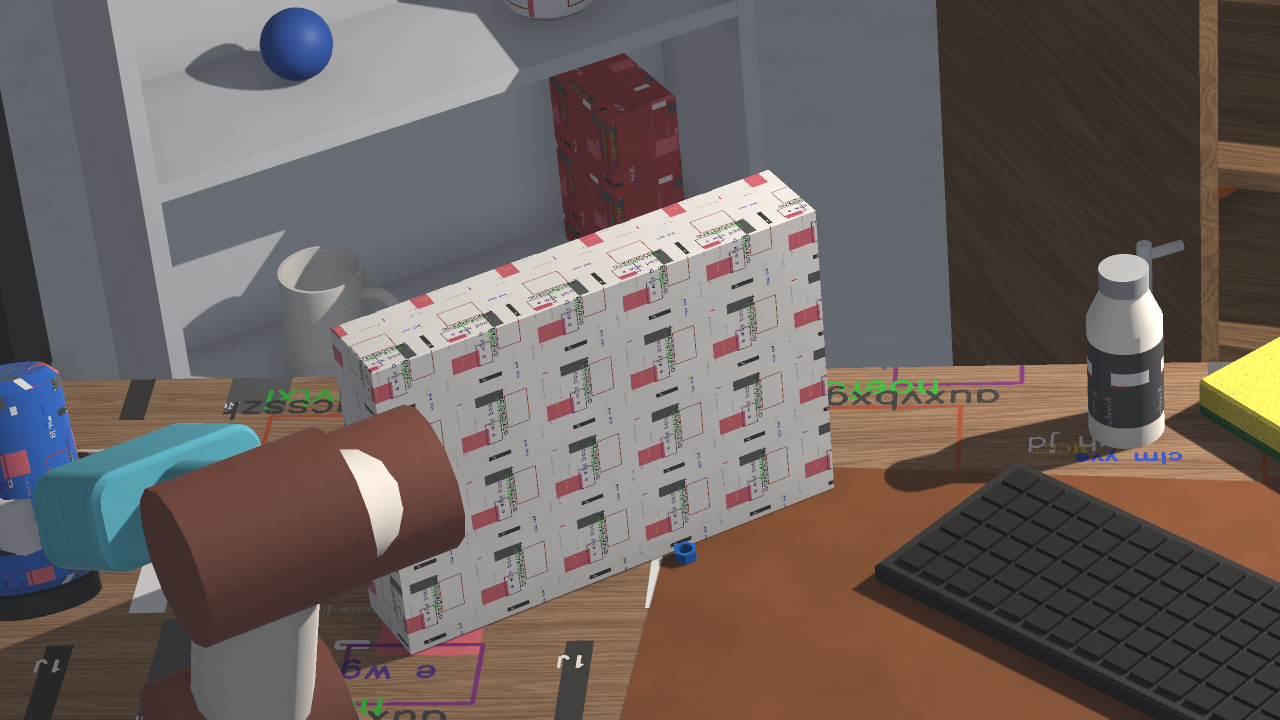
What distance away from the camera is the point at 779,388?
8.250ft

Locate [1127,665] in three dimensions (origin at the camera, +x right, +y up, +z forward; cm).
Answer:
(27.2, -17.1, 238.9)

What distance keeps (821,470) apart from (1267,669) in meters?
0.322

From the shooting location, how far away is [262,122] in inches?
128.68

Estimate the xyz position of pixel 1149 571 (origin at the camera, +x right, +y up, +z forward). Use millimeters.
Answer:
(293, -121, 2457)

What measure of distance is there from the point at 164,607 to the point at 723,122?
1.059m

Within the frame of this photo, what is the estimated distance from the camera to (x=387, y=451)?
219.3 centimetres

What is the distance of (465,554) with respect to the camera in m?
2.458

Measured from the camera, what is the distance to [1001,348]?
3.469 metres

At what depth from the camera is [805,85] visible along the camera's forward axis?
4.258 meters

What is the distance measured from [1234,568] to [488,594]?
43.0cm

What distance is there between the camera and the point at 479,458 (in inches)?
95.61

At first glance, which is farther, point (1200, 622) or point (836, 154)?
point (836, 154)

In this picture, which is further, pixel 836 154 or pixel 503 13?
pixel 836 154

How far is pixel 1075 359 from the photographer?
130.76 inches

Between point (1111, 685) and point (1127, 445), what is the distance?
239 millimetres

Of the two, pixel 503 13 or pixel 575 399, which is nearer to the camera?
pixel 575 399
